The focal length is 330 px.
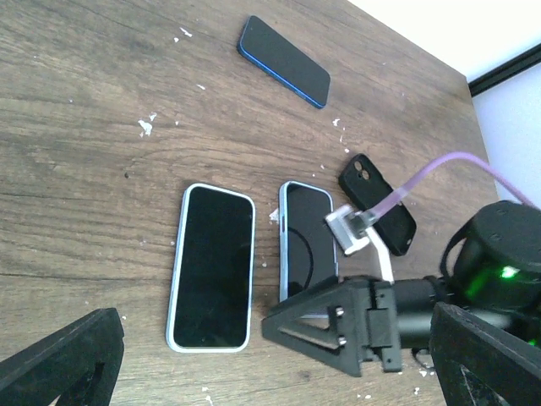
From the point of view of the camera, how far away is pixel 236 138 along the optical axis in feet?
1.240

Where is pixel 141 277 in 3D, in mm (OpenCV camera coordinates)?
(-112, 60, 280)

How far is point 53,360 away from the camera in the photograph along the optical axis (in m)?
0.067

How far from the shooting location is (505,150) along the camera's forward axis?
791mm

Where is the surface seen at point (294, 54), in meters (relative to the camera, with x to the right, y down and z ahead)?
(0.029, -0.214, 0.466)

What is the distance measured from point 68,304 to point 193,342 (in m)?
0.100

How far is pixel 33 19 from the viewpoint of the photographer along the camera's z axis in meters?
0.291

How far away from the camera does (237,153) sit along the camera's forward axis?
0.372m

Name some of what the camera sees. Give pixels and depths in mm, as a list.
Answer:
- blue-rimmed phone case [308,245]: 378 mm

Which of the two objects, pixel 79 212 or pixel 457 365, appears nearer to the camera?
pixel 457 365

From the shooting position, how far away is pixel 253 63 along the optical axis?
427mm

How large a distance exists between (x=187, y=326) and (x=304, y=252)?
15.2 centimetres

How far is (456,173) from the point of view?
2.158 feet

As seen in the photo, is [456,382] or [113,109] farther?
[113,109]

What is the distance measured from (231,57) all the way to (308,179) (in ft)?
0.590

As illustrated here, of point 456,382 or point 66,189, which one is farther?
point 66,189

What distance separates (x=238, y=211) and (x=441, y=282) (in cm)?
19.5

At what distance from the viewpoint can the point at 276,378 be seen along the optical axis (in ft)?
1.056
